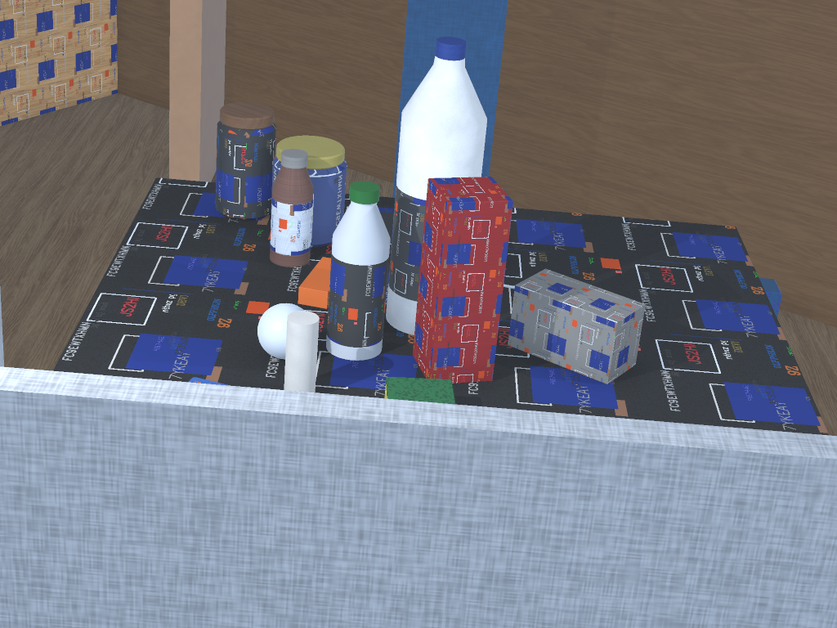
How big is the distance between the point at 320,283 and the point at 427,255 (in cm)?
20.3

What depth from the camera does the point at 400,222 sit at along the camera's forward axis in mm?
1512

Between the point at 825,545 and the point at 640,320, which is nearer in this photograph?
the point at 825,545

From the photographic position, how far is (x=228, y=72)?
4862 mm

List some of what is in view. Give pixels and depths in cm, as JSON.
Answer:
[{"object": "jar", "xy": [244, 160], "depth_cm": 175.3}]

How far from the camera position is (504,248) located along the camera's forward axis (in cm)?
140.6

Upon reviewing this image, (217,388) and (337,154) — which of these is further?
(337,154)

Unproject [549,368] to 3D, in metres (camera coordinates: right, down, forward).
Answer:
(0.136, 0.056, 1.507)

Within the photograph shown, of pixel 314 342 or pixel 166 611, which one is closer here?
pixel 166 611

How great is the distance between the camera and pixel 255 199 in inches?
70.04

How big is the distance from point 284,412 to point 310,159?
3.602 feet

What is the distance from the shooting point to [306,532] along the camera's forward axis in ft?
2.090

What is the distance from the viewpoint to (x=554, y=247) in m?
1.798

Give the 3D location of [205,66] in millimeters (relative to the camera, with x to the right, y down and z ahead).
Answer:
(-612, -711, 4168)

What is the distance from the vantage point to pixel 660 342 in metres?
1.583

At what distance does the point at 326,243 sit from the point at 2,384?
1131mm

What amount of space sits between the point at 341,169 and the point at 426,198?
0.256m

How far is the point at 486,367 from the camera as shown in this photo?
1462 millimetres
